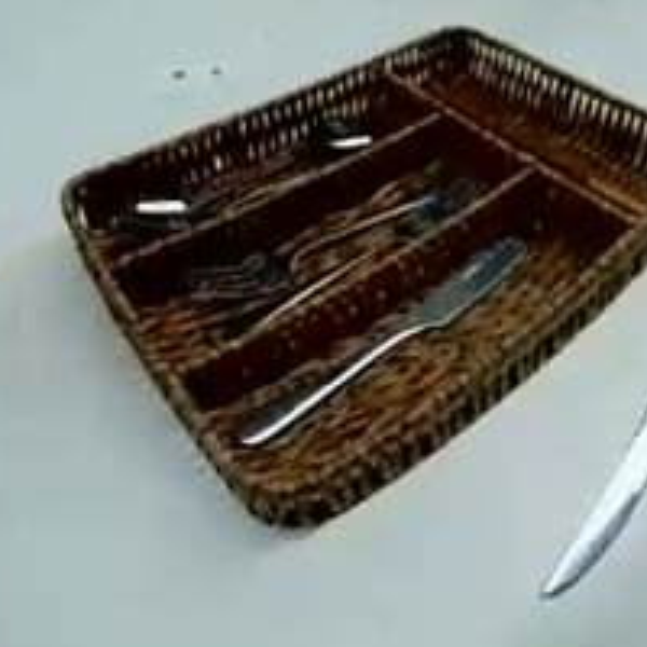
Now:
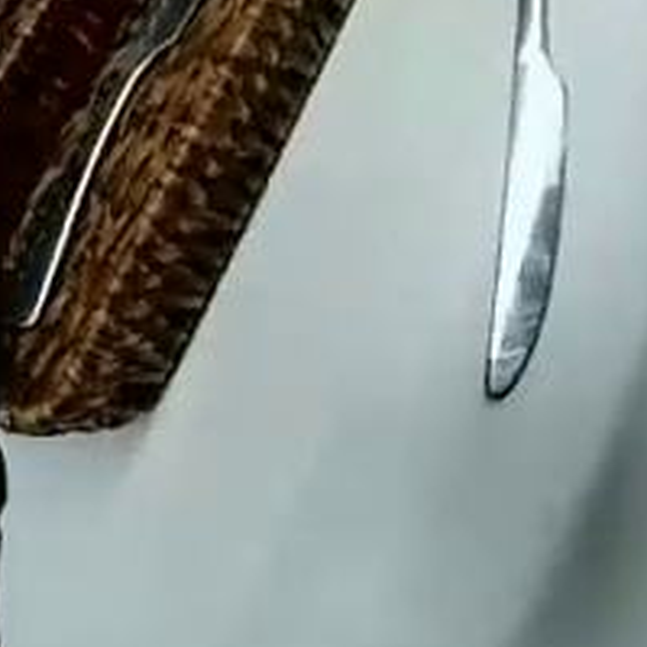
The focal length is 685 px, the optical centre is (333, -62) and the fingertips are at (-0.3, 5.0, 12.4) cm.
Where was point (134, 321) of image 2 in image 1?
[358, 468]
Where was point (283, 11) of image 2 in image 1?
[531, 338]
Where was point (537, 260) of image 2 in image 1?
[609, 529]
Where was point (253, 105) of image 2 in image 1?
[479, 382]
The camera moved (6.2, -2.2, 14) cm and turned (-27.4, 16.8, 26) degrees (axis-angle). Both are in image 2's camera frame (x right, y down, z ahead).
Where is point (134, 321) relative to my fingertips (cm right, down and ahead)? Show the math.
Same point in image 1: (358, 468)
Lens distortion: too large to triangulate
Depth by eye ≈ 16.8 cm
Right of the camera ≈ -5.7 cm
Down from the camera ≈ 11.0 cm
Offset = (right, down, depth) - fingertips = (-5.7, 11.0, 16.8) - (-0.3, 5.0, 12.4) = (-5.4, 6.0, 4.4) cm
Is that point where the fingertips would close? no
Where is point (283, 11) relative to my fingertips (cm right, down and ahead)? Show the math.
Same point in image 1: (531, 338)
Lens distortion: too large to triangulate
Depth by eye ≈ 21.2 cm
Right of the camera = (x - centre x) * depth / focal length = (283 - 333) * 21.2 / 685 = -1.5 cm
Down from the camera = (y - centre y) * depth / focal length = (11 - (-62)) * 21.2 / 685 = 2.3 cm
Offset = (right, down, depth) - fingertips = (-1.5, 2.3, 21.2) - (-0.3, 5.0, 12.4) = (-1.2, -2.7, 8.8) cm
Is that point where the fingertips would close? no
